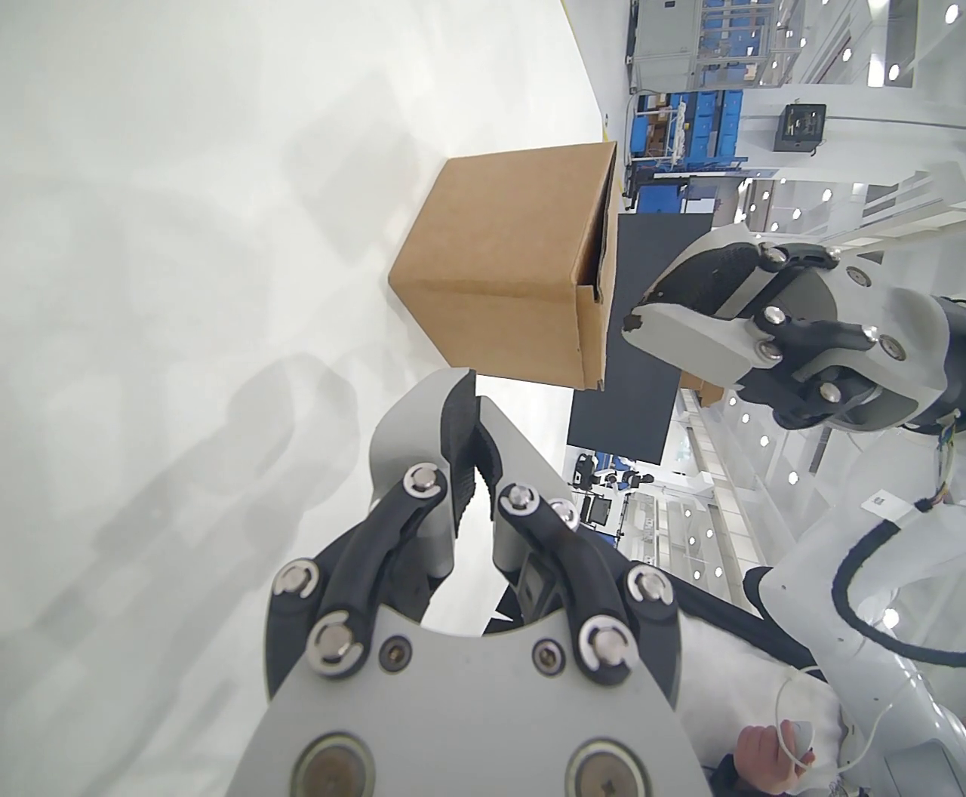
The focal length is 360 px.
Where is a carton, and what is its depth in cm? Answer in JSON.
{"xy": [512, 281], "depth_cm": 13.7}
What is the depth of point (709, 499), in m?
6.172
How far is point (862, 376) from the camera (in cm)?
12.5
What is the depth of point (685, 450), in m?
6.691
